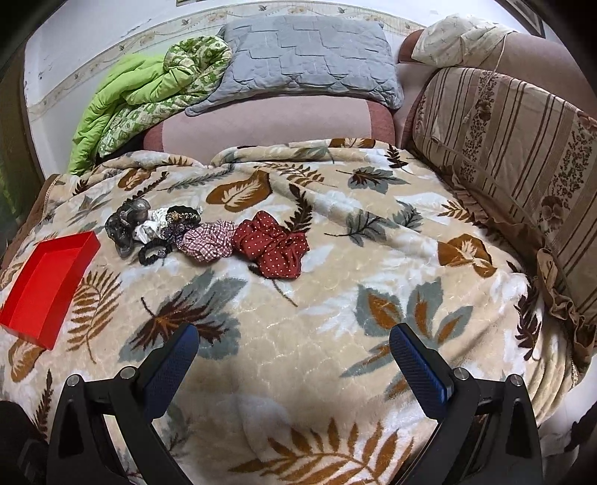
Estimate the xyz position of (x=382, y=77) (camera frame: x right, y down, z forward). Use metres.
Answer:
(0.271, -0.554, 0.508)

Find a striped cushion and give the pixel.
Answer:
(503,142)

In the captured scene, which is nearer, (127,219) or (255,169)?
(127,219)

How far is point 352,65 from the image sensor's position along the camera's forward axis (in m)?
0.493

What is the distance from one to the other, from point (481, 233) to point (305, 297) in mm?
356

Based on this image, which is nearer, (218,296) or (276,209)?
(218,296)

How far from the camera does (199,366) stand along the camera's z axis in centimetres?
19.1

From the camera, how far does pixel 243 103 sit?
21.11 inches

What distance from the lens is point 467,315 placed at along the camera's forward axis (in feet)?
0.689

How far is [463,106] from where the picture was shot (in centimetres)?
34.7

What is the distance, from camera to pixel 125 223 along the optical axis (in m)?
0.286

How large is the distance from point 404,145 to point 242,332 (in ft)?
2.386

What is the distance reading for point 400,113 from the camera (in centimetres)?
57.7

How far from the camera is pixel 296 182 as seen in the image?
1.426ft

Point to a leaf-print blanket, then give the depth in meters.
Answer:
(327, 261), 0.294 meters

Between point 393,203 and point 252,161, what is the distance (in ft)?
1.203

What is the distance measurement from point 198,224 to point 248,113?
425mm

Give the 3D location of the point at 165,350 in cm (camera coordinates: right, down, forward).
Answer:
(-5.3, 3.8, 7.8)

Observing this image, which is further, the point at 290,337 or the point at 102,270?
the point at 102,270
